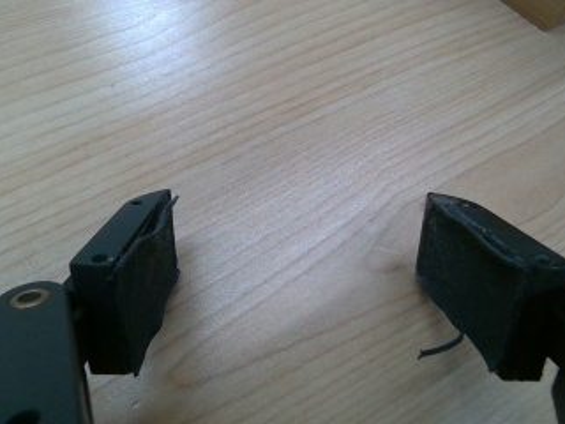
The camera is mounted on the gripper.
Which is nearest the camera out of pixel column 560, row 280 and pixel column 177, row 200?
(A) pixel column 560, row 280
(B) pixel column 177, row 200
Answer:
(A)
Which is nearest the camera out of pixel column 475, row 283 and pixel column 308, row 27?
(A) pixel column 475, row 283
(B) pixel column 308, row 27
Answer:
(A)
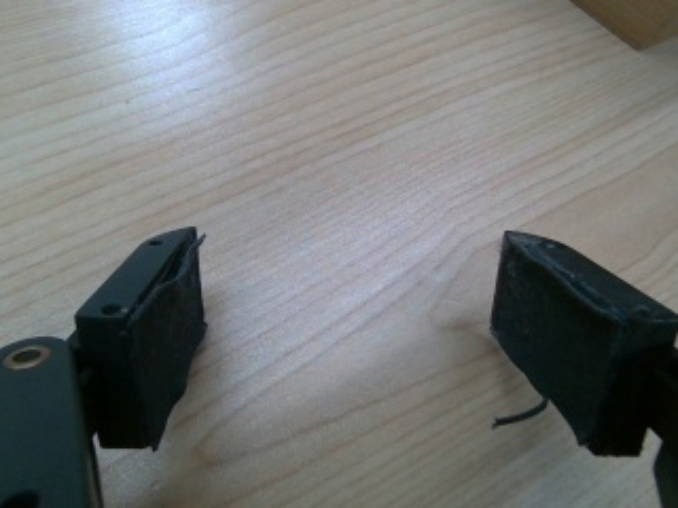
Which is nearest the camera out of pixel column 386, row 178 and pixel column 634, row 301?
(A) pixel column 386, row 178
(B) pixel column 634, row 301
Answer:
(B)
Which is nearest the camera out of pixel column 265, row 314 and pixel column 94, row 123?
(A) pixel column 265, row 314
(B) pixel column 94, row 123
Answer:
(A)
